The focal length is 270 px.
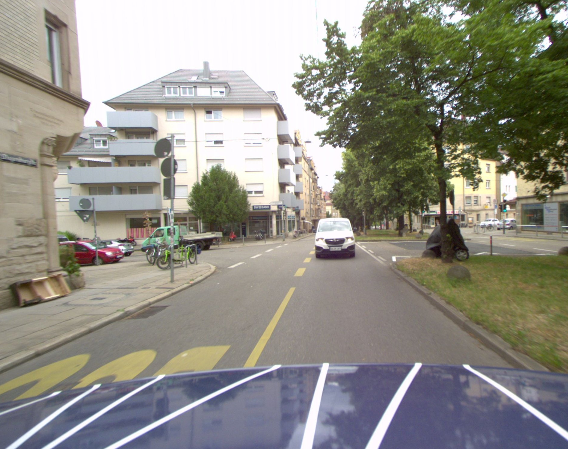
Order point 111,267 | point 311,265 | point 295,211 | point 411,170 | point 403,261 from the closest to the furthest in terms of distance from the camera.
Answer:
point 403,261
point 311,265
point 111,267
point 411,170
point 295,211

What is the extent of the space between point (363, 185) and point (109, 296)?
1966 cm

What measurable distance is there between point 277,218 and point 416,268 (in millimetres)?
29484

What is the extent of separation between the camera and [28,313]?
6.38 m

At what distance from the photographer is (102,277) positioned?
11.4 meters

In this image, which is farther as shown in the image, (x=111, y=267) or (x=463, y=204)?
(x=463, y=204)

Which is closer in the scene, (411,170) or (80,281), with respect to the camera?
(80,281)

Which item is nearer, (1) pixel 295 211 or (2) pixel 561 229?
(2) pixel 561 229

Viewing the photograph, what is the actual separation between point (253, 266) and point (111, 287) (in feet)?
16.3

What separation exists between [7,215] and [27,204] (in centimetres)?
47

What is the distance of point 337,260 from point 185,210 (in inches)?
986

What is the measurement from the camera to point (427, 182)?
20.5 metres

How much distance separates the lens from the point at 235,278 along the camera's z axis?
9553 millimetres

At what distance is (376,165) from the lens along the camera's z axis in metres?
22.8

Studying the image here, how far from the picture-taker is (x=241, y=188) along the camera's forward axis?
30.7m

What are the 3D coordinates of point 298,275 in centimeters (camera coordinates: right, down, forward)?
(54, 164, 883)

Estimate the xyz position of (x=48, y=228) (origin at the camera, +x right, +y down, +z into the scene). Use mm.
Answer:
(-5327, 90, 7315)

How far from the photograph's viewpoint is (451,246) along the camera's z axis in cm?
813

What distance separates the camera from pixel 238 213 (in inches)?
1099

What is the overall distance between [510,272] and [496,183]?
2269 inches

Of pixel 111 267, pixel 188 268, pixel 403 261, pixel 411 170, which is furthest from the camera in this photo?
pixel 411 170

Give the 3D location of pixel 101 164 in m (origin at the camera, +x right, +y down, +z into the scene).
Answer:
(-19.29, -6.53, 33.32)

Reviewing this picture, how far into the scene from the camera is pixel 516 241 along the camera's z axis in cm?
1726
